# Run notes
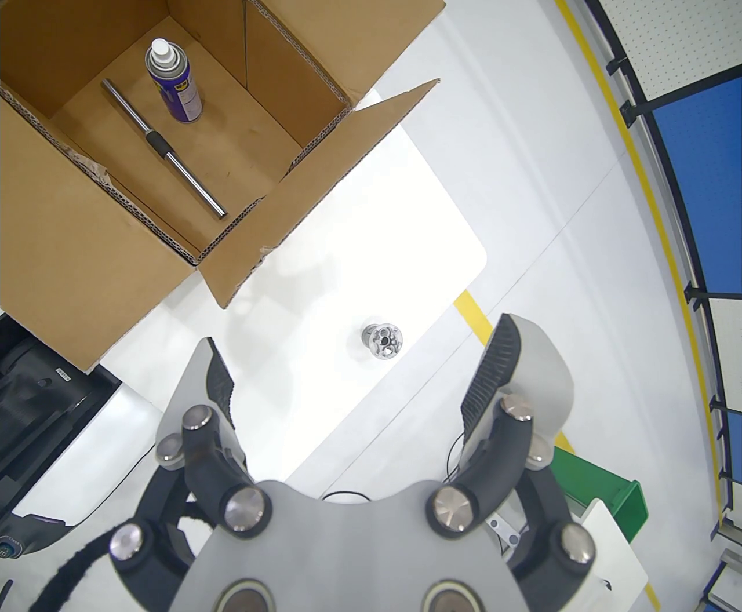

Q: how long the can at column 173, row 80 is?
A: Estimated 105 mm.
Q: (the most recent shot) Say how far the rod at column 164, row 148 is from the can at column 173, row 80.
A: Roughly 98 mm.
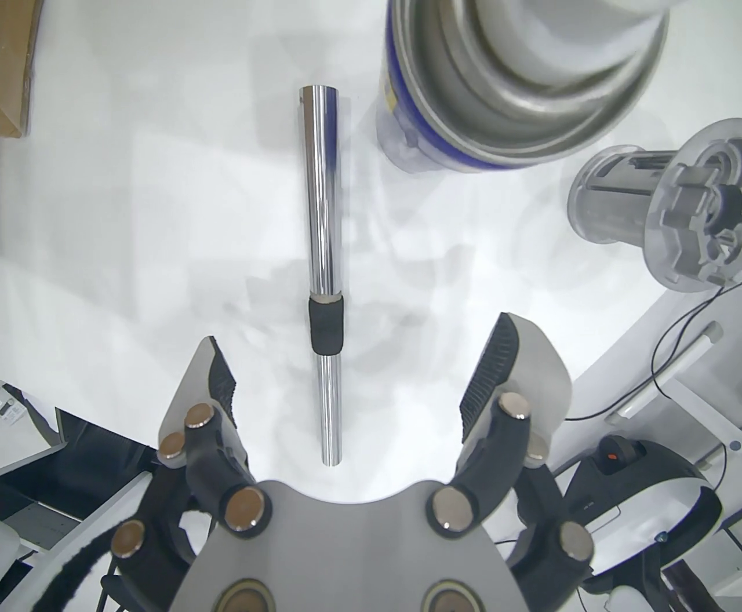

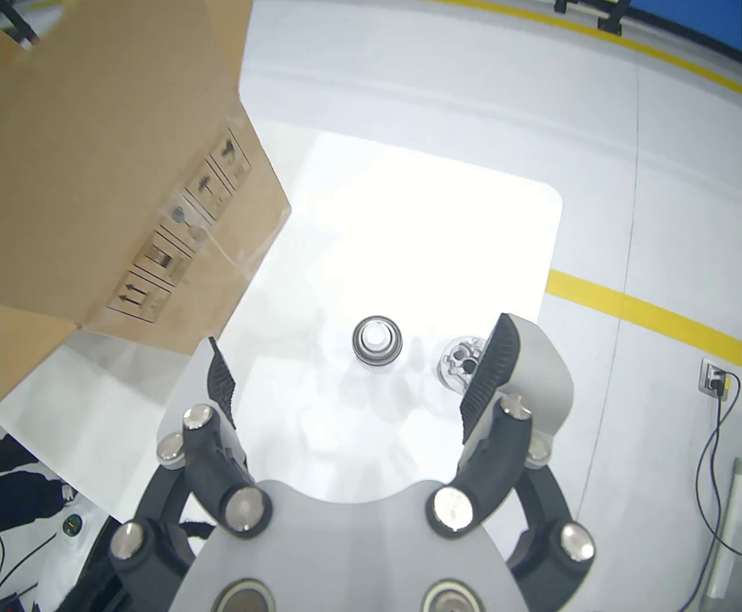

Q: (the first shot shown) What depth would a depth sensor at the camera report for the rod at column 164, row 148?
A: 359 mm.
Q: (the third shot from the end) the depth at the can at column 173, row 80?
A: The depth is 289 mm.
